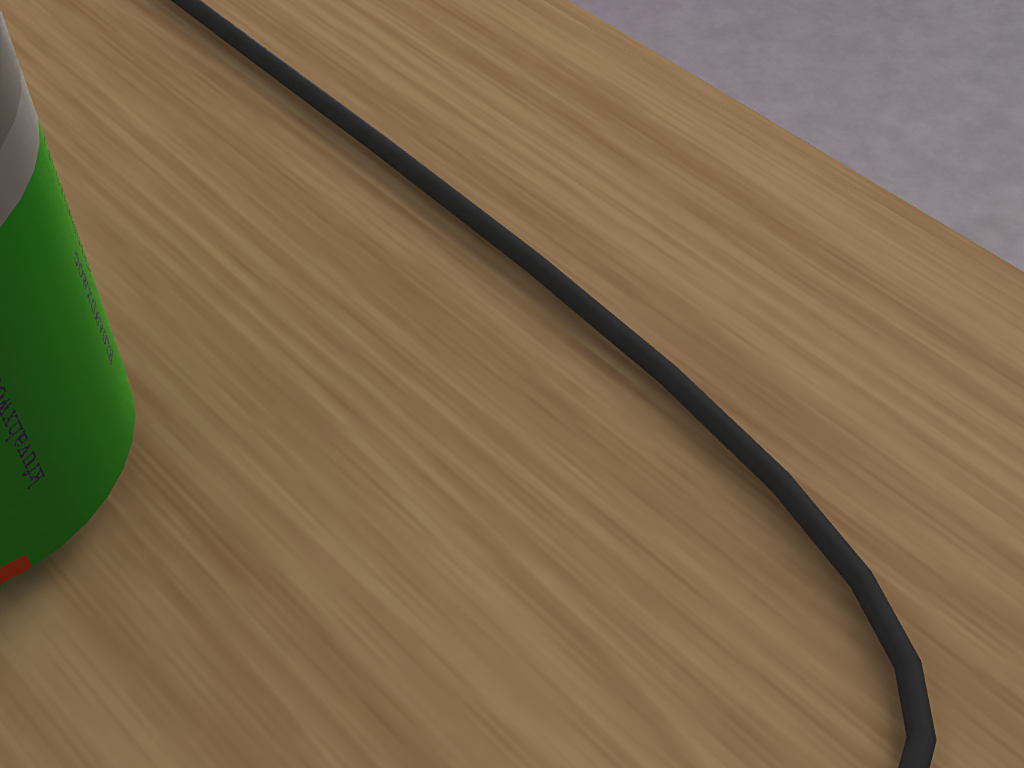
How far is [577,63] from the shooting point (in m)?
0.289

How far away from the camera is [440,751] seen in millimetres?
191

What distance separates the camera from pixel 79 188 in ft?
0.872

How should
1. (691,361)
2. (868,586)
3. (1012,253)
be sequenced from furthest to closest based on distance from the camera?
(1012,253)
(691,361)
(868,586)

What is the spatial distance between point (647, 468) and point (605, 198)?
0.064 meters

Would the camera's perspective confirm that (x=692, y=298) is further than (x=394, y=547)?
Yes

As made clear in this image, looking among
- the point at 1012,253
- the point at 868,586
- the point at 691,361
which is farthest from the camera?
the point at 1012,253

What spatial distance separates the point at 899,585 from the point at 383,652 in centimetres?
7.8

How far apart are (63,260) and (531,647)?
8.5 cm

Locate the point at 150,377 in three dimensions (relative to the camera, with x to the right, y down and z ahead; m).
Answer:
(-0.062, -0.001, 0.235)

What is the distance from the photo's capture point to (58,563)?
21.1 centimetres

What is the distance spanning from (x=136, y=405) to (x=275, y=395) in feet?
0.076

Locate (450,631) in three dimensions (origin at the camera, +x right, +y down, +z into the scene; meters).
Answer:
(-0.009, 0.036, 0.203)

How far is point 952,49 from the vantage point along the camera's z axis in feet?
9.250

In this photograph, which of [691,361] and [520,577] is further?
[691,361]

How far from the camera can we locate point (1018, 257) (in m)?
2.434

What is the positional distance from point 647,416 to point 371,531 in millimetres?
50

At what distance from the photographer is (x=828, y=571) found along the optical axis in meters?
0.209

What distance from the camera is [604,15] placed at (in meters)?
2.905

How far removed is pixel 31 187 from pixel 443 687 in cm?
8.8

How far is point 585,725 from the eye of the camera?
0.193m

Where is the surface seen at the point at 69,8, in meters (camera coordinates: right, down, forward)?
(-0.098, -0.083, 0.304)
